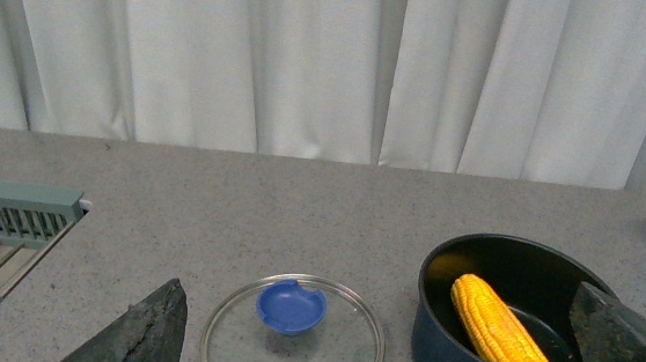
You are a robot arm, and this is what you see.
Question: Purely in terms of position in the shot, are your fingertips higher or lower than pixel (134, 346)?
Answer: higher

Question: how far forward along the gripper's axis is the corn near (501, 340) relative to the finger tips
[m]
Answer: 0.196 m

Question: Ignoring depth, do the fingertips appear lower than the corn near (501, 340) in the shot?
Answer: no

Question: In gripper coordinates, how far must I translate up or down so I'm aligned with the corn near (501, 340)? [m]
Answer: 0.215 m down

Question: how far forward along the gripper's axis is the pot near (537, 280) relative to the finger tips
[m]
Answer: 0.280 m

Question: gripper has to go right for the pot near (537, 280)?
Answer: yes

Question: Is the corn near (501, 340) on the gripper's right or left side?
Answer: right

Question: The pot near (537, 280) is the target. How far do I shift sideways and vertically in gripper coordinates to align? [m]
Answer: 0.192 m right and 0.219 m down

